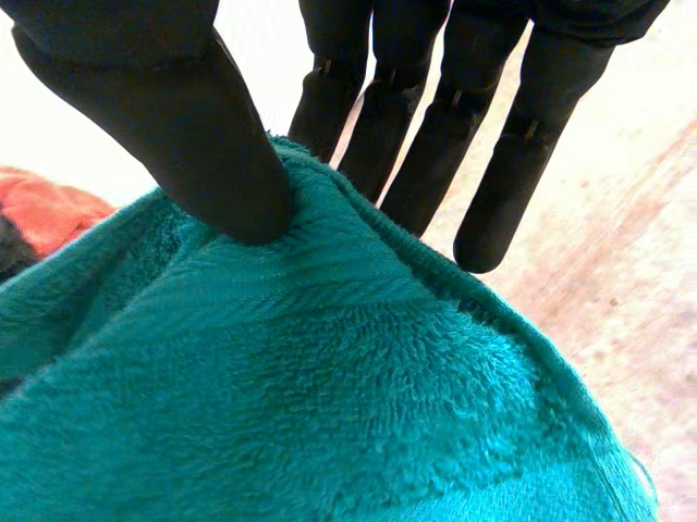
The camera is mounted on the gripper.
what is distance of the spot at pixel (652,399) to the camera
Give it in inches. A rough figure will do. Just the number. 22
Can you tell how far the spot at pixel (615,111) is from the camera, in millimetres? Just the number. 652
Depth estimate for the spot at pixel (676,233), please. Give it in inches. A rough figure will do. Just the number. 23
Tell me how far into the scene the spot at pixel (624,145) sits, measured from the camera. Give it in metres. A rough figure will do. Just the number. 0.64
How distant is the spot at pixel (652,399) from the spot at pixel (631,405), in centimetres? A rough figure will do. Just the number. 3
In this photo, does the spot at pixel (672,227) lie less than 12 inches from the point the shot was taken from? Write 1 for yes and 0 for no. 0
